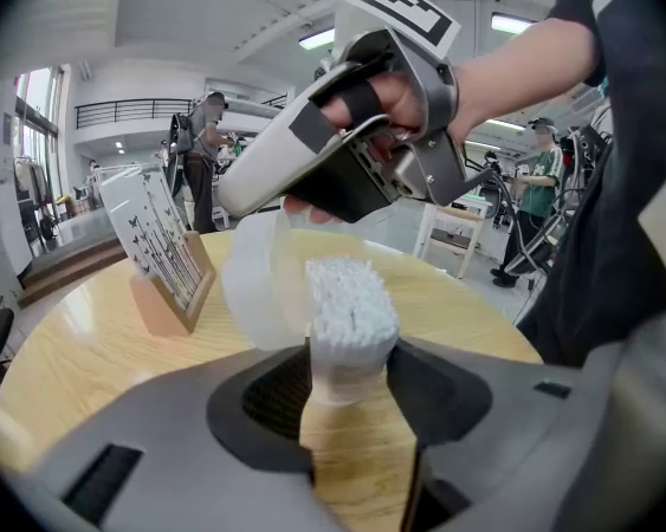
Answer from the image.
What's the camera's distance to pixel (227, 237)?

31.7 centimetres

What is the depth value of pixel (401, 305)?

20.0 centimetres

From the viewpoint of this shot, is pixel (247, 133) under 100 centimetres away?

nope

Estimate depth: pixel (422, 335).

16.3 centimetres

